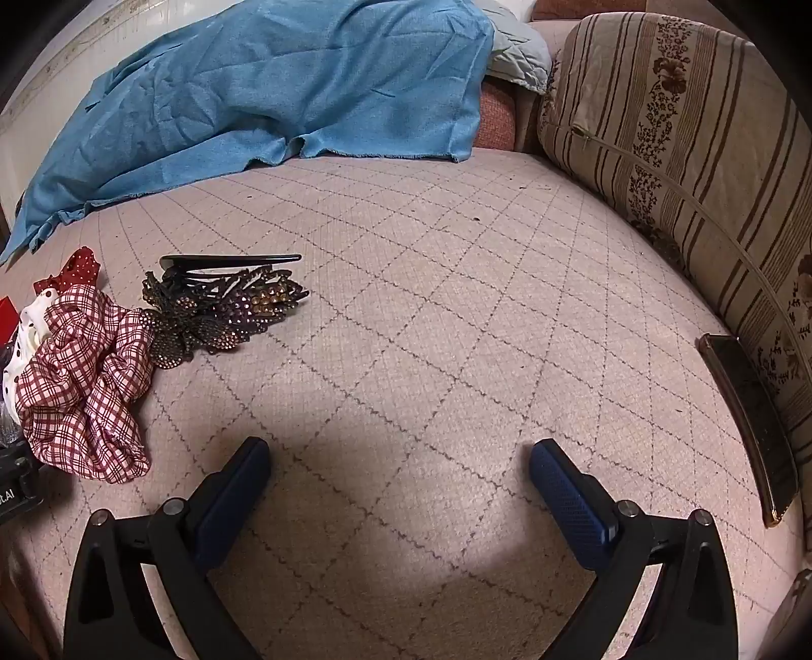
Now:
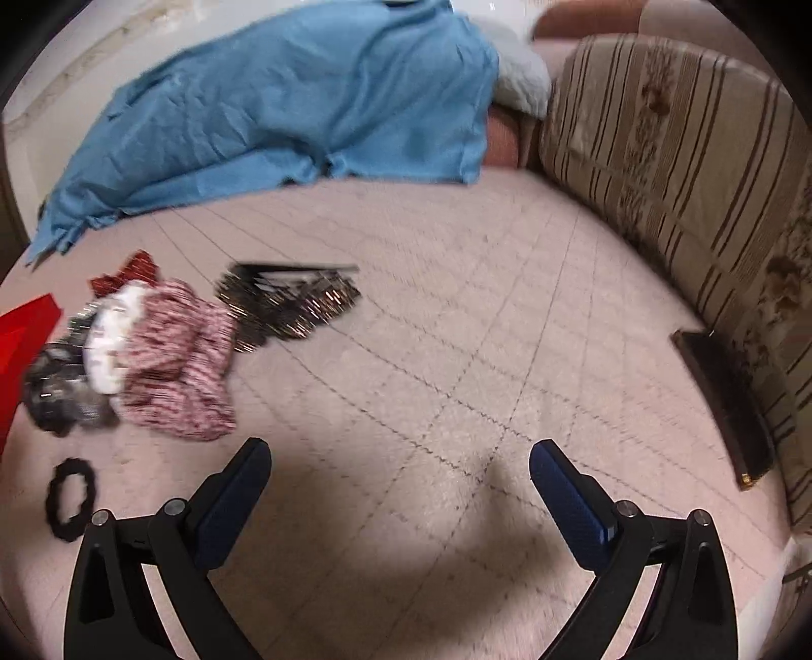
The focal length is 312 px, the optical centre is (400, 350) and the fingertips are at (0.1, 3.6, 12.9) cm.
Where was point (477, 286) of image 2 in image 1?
[465, 277]
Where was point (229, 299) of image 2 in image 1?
[154, 302]
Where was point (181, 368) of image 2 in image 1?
[83, 397]
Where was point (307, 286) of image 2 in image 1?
[235, 285]
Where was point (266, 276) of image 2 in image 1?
[193, 273]
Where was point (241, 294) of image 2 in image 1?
[160, 296]
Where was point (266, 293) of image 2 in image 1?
[183, 296]
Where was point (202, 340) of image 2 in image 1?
[111, 359]
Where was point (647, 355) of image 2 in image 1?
[669, 365]
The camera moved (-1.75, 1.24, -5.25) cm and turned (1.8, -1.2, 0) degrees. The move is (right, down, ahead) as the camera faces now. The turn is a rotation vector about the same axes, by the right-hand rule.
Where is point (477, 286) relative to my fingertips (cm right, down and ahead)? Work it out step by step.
Same point in image 1: (465, 277)
Lens distortion: small
Corrected for the turn = (465, 277) rotated by (-1.8, 1.2, 0) degrees = (471, 287)
Disparity in x = 471 - 477 = -6 px, too small to triangulate
Depth by eye: about 23.5 cm
Right of the camera: about 6.0 cm
Down from the camera: about -5.0 cm
Offset = (right, down, depth) - fingertips = (6.0, -5.0, 23.5) - (0.1, 3.6, 12.9) = (5.9, -8.6, 10.6) cm
Would closing now pinch that exact spot? no
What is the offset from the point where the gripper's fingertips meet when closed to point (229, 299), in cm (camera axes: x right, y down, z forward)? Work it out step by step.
Same point in image 1: (154, 302)
Lens distortion: too large to triangulate
Depth by eye: about 18.0 cm
Right of the camera: about -11.2 cm
Down from the camera: about -3.3 cm
Offset = (right, down, depth) - fingertips = (-11.2, -3.3, 18.0) - (0.1, 3.6, 12.9) = (-11.3, -6.9, 5.1) cm
Would closing now pinch that exact spot? no
